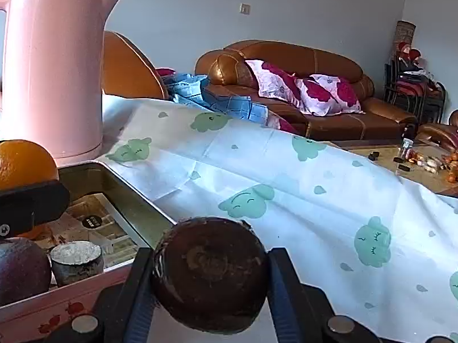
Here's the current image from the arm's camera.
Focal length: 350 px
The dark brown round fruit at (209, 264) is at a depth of 0.105 meters.
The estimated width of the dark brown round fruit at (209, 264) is 0.037 meters.
